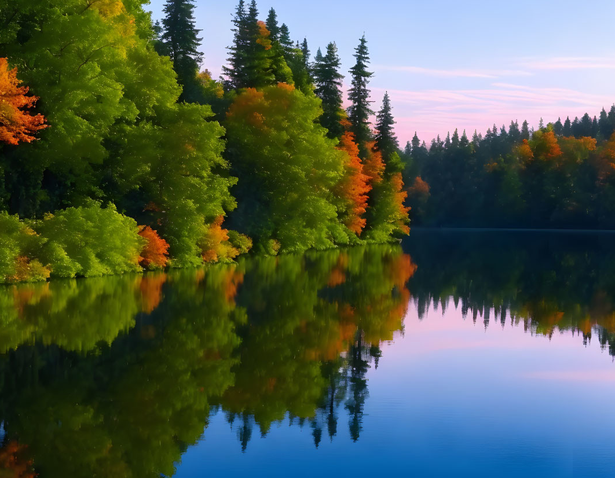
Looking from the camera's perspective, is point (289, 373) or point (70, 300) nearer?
point (289, 373)

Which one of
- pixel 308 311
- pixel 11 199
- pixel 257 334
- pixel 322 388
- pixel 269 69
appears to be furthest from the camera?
pixel 269 69

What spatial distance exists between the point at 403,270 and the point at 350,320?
2034 cm

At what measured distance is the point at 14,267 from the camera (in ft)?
86.2

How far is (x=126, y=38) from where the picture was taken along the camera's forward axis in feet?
113

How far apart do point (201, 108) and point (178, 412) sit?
29449 millimetres

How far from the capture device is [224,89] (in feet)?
232

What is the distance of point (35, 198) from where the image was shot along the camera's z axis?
3032cm

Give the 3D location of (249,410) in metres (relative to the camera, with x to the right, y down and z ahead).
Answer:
(-0.82, 2.45, 10.94)

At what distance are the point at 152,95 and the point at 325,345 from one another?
24.0m

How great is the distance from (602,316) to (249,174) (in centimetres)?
3065

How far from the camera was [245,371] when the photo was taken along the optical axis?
13446 millimetres

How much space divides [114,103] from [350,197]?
3487 cm

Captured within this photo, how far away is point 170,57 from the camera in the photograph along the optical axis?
201 ft

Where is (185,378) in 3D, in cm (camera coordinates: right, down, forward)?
(-203, 232, 1272)

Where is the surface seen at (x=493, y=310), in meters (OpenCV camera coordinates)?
(5.80, 2.24, 23.85)

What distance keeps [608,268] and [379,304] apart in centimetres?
2320

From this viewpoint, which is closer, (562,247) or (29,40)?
(29,40)

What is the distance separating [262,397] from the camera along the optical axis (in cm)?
1166

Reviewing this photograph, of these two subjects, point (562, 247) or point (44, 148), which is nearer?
point (44, 148)

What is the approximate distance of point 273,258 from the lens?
154ft

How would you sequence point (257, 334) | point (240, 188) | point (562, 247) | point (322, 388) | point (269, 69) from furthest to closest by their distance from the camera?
point (562, 247), point (269, 69), point (240, 188), point (257, 334), point (322, 388)

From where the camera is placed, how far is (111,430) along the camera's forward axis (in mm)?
9673
